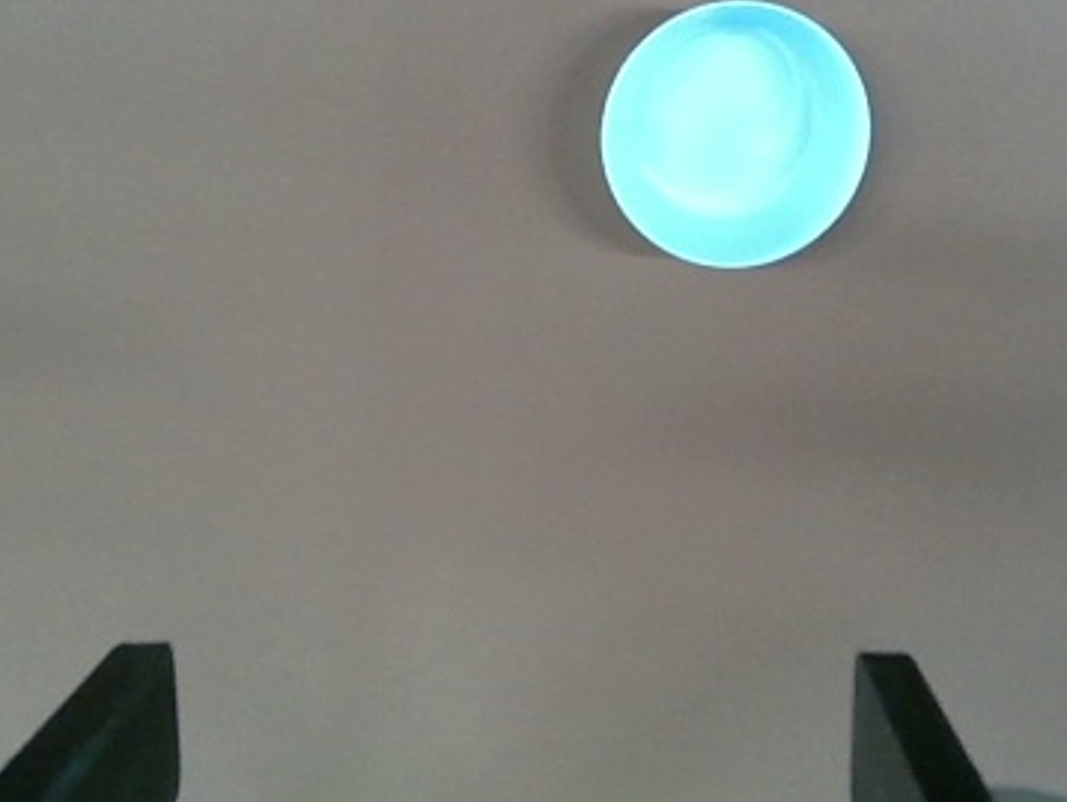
<question>What's the blue bowl seen at [734, 129]'s width in m? Answer in JSON.</question>
<answer>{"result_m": 0.122}</answer>
<question>Estimate the camera's range to the blue bowl seen at [734, 129]. I need it in m. Answer in JSON.</question>
<answer>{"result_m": 0.552}</answer>
